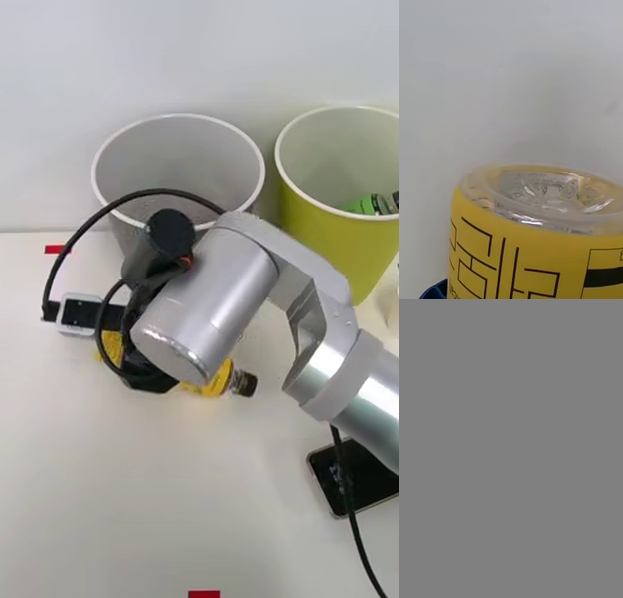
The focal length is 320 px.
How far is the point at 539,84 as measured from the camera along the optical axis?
0.211 metres

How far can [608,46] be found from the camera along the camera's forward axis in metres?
0.224

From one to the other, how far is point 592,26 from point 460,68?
96 millimetres

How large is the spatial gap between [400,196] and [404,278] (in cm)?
4.7

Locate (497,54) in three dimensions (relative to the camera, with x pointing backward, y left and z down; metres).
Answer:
(-0.207, 0.008, -0.059)

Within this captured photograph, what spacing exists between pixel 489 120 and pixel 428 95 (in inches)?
1.51

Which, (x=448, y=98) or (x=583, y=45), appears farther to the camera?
(x=583, y=45)

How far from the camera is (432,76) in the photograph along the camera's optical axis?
0.197 metres

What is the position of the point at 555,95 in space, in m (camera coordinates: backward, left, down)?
(-0.212, -0.029, -0.035)

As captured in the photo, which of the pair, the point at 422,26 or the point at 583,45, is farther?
the point at 583,45

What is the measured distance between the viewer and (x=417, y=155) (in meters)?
0.191

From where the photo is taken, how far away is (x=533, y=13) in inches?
8.47

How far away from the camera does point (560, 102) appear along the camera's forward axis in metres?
0.212

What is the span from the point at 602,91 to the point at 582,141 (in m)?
0.038

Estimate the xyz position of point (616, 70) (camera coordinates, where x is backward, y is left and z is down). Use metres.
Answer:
(-0.223, -0.073, -0.055)

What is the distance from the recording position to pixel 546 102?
21.0 centimetres

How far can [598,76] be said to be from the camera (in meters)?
0.220

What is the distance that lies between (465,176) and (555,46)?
103 mm

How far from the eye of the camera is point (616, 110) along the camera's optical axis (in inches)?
8.67
